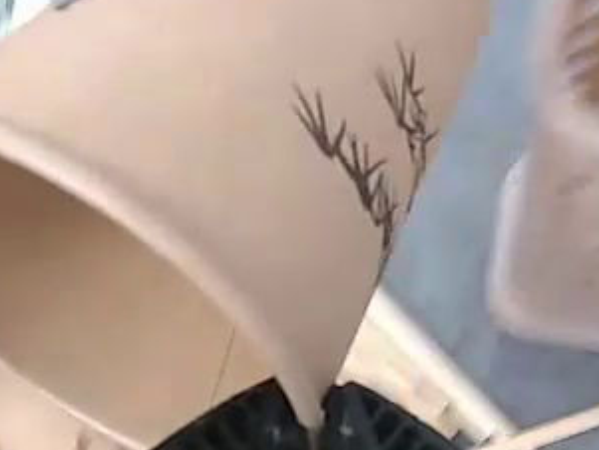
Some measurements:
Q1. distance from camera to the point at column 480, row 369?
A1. 31.9 cm

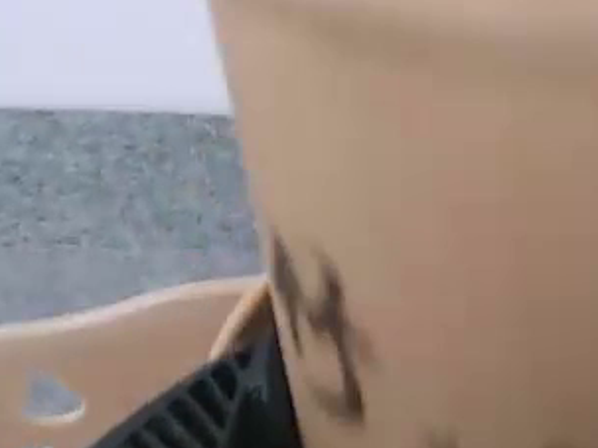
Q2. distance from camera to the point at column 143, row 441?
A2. 10.3 cm

